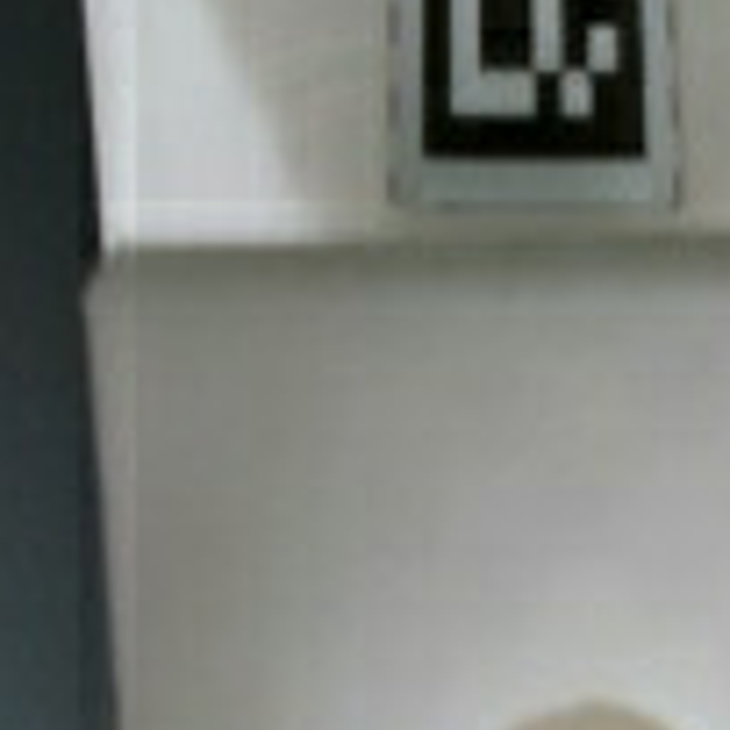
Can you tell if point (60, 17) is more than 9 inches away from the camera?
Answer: No
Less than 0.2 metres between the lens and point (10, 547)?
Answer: Yes
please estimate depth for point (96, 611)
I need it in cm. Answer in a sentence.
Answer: Seen from the camera, point (96, 611) lies at a depth of 13.9 centimetres.
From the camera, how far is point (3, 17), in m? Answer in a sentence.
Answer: Looking through the camera, point (3, 17) is about 0.127 metres away.
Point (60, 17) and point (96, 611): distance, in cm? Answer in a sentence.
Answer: The direct distance between point (60, 17) and point (96, 611) works out to 3.9 centimetres.
